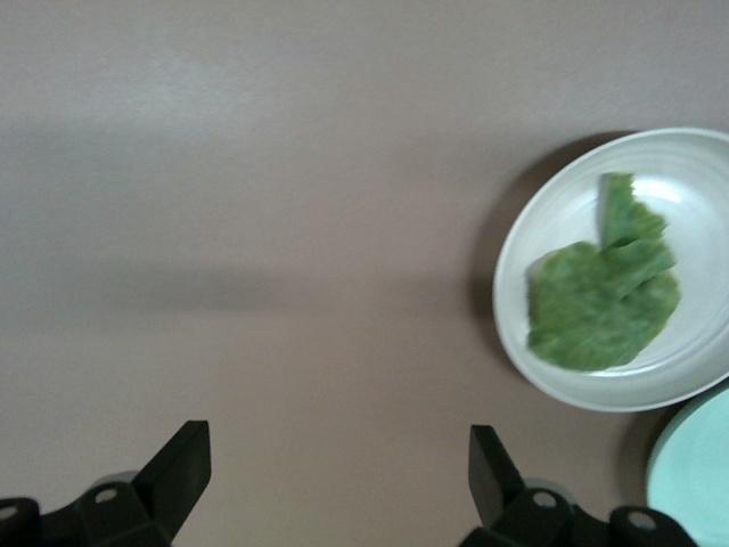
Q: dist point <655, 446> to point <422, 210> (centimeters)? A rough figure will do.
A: 26
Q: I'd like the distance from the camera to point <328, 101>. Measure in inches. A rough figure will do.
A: 11
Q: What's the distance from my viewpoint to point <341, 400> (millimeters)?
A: 356
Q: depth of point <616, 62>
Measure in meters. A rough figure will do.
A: 0.27
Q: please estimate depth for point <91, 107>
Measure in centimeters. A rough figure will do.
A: 29
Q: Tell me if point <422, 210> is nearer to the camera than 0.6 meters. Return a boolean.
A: True
